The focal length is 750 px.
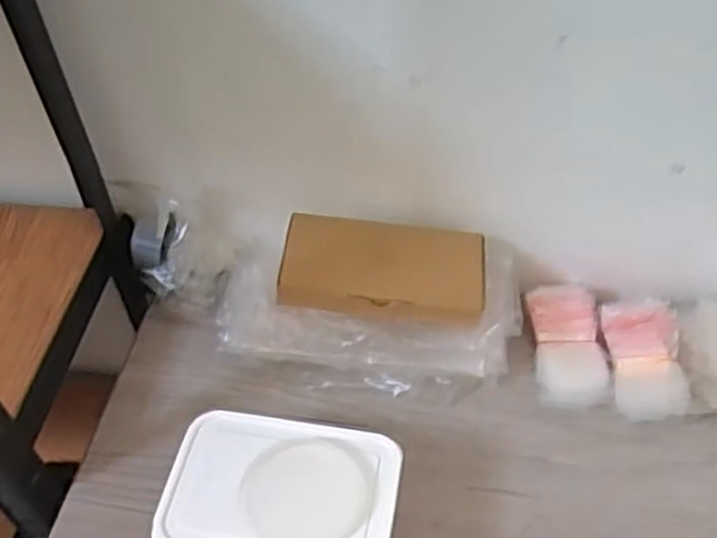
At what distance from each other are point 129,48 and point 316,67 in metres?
0.176

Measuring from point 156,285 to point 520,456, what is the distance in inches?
16.49

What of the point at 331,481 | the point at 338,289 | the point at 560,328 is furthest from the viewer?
the point at 560,328

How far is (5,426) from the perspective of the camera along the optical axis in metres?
0.660

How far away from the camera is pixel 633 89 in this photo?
30.81 inches

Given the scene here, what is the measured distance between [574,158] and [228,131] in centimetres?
36.9

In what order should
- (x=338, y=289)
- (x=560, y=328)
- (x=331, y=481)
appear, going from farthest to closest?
(x=560, y=328) → (x=338, y=289) → (x=331, y=481)

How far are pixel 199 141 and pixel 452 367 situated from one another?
1.112ft

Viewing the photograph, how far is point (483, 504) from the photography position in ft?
2.280

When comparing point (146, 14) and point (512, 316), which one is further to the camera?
point (512, 316)

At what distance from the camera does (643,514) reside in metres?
0.691

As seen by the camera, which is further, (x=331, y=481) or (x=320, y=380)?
(x=320, y=380)

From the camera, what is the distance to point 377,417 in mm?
751

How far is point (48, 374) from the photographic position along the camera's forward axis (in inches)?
28.60

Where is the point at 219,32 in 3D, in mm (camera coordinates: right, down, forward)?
(-122, -208, 667)

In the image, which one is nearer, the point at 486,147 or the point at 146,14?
the point at 146,14

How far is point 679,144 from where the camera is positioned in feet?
2.628

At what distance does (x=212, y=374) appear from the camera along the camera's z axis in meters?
0.796

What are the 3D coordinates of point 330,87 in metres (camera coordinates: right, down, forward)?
(-0.024, -0.160, 0.665)

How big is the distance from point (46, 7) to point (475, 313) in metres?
0.466

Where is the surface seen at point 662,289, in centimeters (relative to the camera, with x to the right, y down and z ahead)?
(33.7, 2.3, 82.2)

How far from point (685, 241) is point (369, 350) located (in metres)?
0.372

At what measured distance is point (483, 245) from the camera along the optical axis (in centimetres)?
75.9
